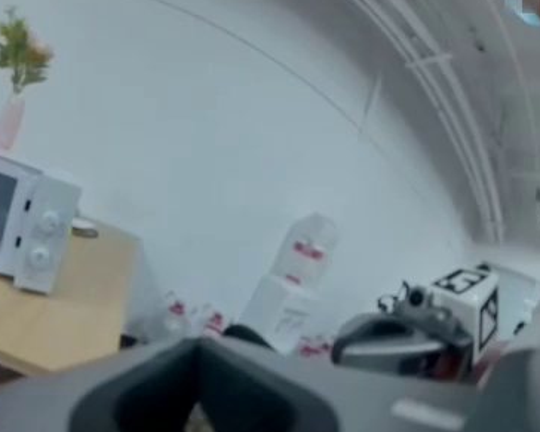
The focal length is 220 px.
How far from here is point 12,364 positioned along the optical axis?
13.8 cm

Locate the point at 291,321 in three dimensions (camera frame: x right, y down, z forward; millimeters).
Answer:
(158, 645, 1352)

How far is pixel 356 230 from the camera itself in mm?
1955

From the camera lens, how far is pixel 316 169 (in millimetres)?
1650

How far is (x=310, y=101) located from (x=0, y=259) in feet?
5.959

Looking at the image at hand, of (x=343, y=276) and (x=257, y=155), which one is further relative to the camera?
(x=343, y=276)

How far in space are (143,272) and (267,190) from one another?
92.0 centimetres

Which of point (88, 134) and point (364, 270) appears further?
point (364, 270)

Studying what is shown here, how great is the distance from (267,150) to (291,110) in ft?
1.140

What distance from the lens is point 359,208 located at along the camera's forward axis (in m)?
1.939

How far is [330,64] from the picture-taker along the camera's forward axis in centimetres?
166.2

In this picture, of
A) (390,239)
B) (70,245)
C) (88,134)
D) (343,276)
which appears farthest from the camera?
(390,239)

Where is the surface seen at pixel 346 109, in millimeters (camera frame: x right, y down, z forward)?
(636, -832, 1765)

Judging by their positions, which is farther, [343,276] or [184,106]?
[343,276]

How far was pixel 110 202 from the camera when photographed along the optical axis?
3.173 ft

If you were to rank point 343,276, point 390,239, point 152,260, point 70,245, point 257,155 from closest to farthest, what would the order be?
1. point 70,245
2. point 152,260
3. point 257,155
4. point 343,276
5. point 390,239

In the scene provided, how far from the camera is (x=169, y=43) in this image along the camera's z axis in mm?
1038

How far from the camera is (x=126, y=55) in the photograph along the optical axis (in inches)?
36.13

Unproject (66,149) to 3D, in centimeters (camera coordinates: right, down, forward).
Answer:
(-100.8, -37.5, 80.9)

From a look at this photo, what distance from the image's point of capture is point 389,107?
6.770 ft

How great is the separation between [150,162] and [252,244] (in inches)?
31.71

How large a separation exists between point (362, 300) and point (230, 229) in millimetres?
1597

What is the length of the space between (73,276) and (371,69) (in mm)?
2582
